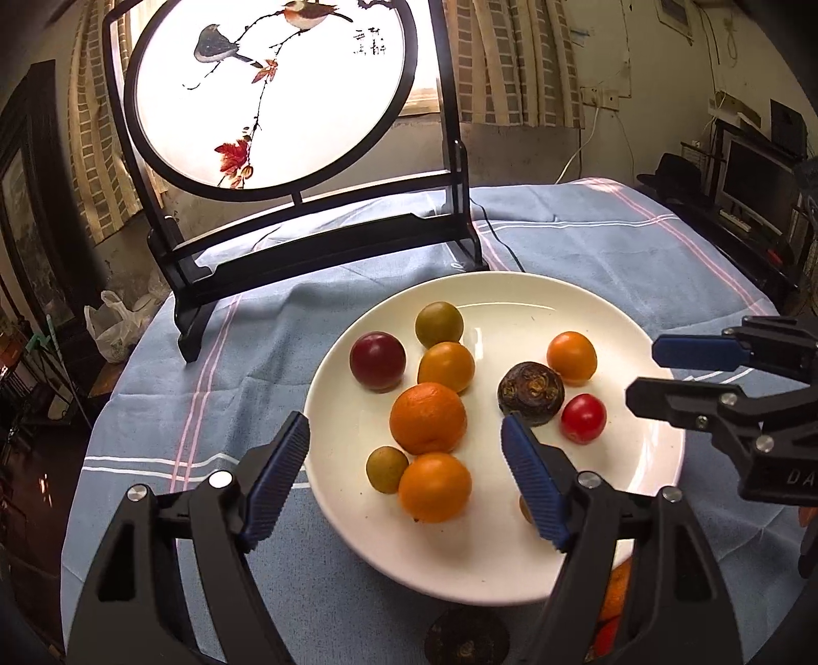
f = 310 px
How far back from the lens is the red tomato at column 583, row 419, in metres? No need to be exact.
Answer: 0.16 m.
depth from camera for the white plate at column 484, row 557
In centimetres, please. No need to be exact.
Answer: 13 cm.
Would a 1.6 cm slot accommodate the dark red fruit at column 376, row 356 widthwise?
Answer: No.
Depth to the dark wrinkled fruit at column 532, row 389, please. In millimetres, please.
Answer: 183 mm.
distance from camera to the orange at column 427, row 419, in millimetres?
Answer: 162 mm.
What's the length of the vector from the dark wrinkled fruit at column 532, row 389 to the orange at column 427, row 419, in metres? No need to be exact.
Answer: 0.07 m.
